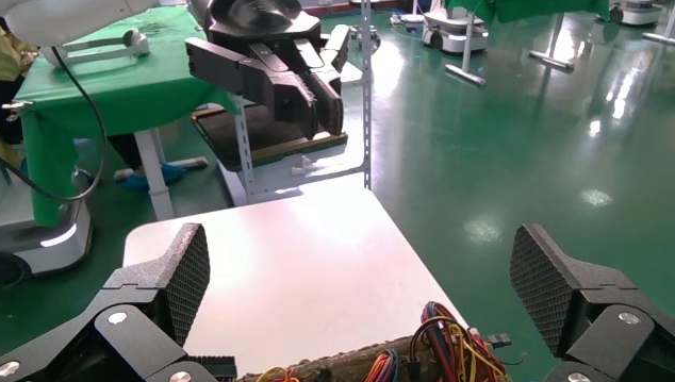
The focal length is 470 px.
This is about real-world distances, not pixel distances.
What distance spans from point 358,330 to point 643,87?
3.776m

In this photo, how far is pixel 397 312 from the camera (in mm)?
789

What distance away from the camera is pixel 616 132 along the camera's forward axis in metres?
2.937

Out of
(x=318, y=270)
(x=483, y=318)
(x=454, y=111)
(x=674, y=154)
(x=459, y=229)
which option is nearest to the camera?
(x=318, y=270)

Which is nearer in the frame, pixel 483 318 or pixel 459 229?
pixel 483 318

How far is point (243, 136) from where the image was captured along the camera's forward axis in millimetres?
1530

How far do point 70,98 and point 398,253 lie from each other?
1.052m

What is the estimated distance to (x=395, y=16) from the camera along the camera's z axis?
5.630 meters

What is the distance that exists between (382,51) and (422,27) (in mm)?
1015

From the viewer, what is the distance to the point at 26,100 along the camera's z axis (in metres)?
1.310

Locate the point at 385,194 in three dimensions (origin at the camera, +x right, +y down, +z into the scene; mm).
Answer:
(248, 18, 2402)

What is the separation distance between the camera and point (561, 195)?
235.8 centimetres

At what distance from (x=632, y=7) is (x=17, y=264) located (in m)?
6.273

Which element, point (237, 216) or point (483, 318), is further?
point (483, 318)

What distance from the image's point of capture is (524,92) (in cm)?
356.4

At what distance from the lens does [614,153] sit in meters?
2.705

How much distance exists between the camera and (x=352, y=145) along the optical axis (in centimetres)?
197.0

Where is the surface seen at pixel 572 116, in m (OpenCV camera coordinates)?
(1.579, -0.500, 3.162)

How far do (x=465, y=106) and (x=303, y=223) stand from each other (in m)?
2.625

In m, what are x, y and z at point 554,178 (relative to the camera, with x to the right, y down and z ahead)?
(1.154, -0.067, 2.493)

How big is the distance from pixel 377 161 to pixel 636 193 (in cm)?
133.5

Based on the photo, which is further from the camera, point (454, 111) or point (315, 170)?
point (454, 111)

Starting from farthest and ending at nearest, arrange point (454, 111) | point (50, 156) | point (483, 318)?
1. point (454, 111)
2. point (483, 318)
3. point (50, 156)
